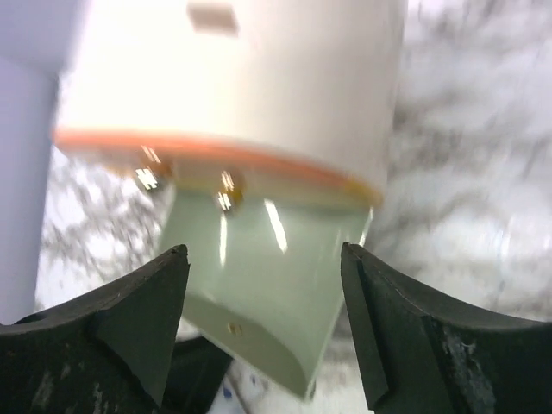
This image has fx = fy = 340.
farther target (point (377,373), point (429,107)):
point (429,107)
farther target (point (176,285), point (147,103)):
point (147,103)
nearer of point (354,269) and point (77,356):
point (77,356)
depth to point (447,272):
309 millimetres
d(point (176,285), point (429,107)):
306 millimetres
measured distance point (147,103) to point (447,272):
285 millimetres
